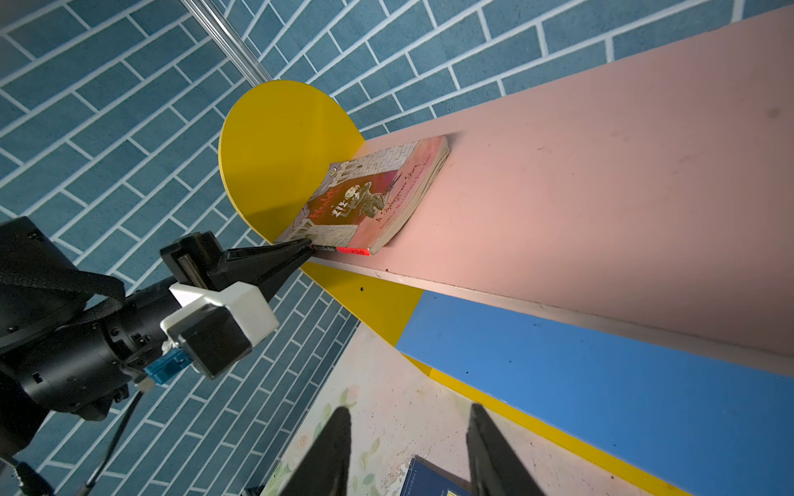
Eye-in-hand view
(1) Horizontal and vertical move so the jaws point at the illustrated book located at (378, 189) in cm? Digits only. Positive means right and up.
Solution: [-2.4, 2.1]
(2) The illustrated book located at (378, 189): how far in front of the fingers, along the direction the hand points in cm? Digits only.
Solution: 20.9
